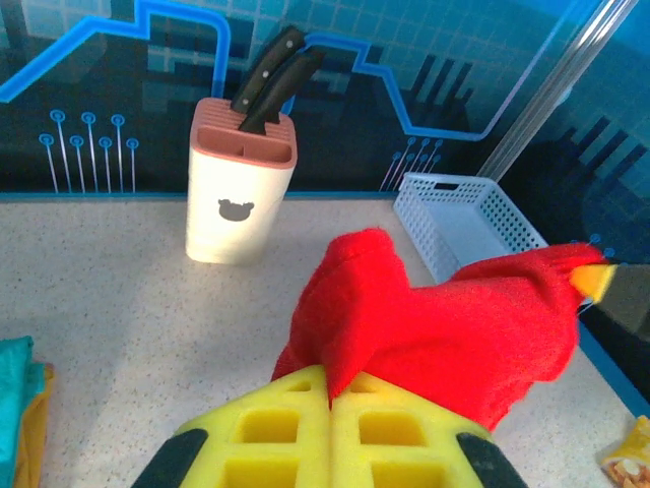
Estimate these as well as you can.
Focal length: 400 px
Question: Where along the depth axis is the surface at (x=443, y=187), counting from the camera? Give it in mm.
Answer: Depth: 857 millimeters.

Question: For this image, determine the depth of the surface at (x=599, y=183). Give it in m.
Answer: Roughly 0.759 meters from the viewpoint.

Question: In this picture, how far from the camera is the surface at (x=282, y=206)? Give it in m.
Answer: Roughly 0.740 meters from the viewpoint.

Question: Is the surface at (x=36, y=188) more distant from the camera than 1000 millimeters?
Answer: no

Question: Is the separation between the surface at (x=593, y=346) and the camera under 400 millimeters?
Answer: no

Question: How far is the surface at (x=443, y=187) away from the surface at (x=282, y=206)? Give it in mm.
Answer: That's roughly 359 millimeters.

